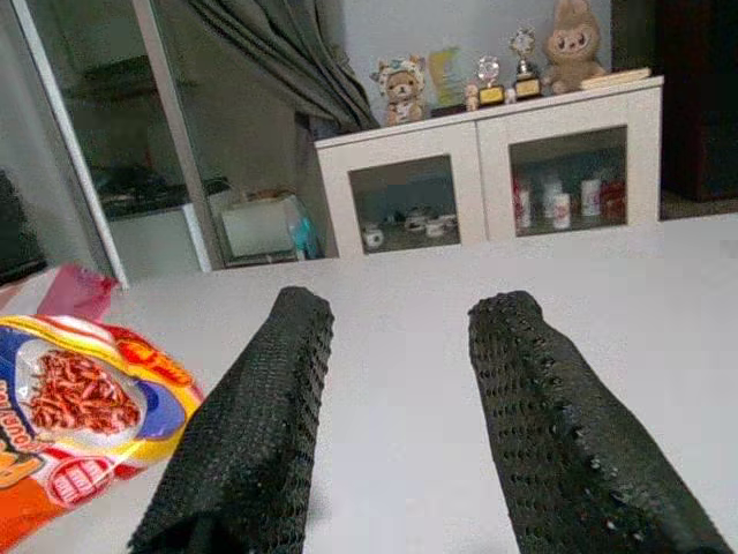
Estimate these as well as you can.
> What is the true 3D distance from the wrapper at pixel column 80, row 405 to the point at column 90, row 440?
0.6 inches
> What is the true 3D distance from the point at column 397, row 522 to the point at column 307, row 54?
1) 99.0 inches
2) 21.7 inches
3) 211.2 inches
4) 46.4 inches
4)
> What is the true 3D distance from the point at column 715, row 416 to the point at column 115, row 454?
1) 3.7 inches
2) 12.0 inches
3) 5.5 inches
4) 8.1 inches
2)
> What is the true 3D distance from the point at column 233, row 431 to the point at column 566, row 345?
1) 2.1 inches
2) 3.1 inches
1)
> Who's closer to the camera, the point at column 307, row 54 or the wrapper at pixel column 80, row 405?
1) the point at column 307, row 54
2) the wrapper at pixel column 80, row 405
2)
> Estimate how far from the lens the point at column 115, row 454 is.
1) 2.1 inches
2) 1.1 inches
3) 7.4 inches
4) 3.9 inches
3)
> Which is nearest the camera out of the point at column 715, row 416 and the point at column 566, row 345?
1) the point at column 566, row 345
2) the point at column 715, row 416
1)
